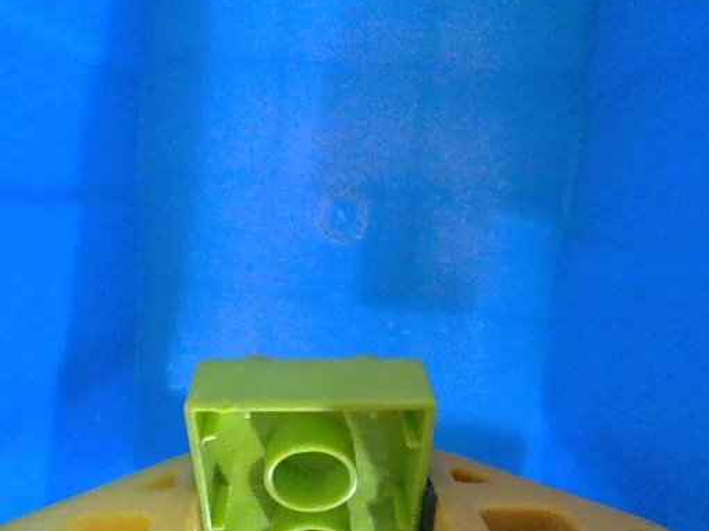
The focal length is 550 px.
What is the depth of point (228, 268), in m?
0.17
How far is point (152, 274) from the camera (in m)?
0.17
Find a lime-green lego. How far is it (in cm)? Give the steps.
Position in the image: (313, 448)
Edge pixels: (198, 482), (424, 482)
Size in pixels = 424 - 198 = 226 px
Real size: about 3.1 cm
Distance from the camera = focal length * real size / size in pixels = 550 * 3.1 / 226 = 7.5 cm
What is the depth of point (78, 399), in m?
0.15
